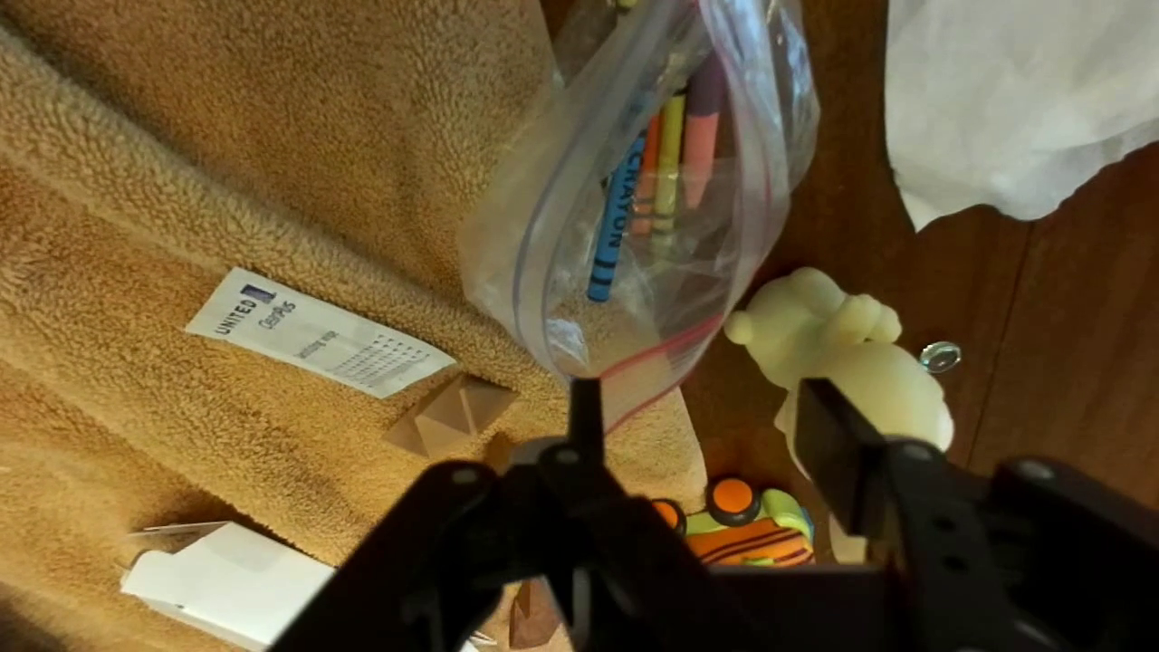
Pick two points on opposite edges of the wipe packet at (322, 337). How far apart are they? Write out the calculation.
True span ≈ 8.1 cm
Opposite edges: (208, 298), (431, 375)
Span in the image = √((431 − 208)² + (375 − 298)²) = 236 px
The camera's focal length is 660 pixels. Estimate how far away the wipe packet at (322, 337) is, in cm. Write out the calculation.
Distance = focal length × true span / span in the image = 660 × 8.1 / 236 = 22.7 cm
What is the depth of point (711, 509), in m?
0.367
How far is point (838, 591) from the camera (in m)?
0.092
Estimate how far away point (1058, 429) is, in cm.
37.4
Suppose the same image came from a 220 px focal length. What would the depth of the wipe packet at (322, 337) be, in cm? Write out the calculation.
Distance = focal length × true span / span in the image = 220 × 8.1 / 236 = 7.6 cm
